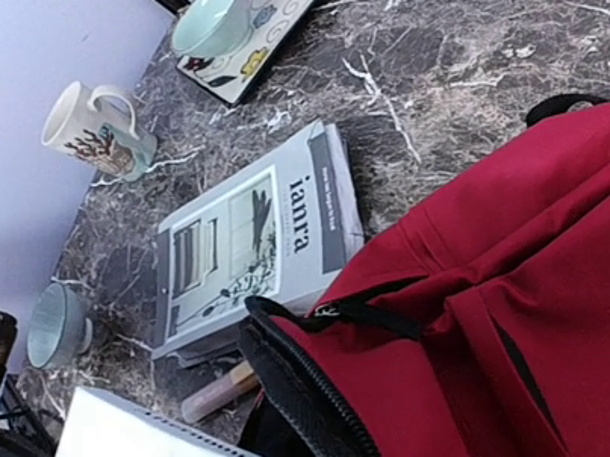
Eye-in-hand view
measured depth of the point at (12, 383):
29.6 inches
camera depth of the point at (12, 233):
29.8 inches
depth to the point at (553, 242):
10.1 inches
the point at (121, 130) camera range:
24.9 inches
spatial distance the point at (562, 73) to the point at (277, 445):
13.3 inches
